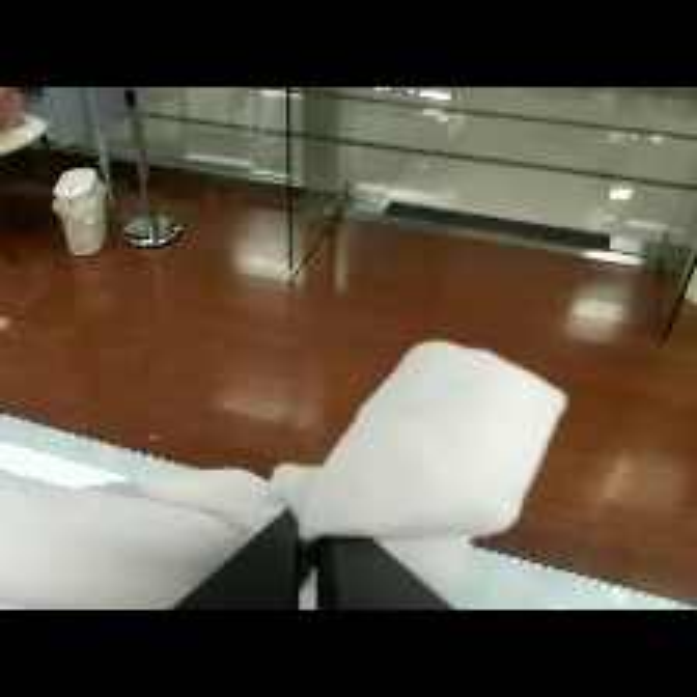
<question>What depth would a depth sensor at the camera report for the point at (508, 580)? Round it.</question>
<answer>Around 80 cm</answer>
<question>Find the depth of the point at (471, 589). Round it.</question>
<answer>Around 79 cm</answer>
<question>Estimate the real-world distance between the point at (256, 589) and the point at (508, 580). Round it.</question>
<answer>Around 73 cm</answer>
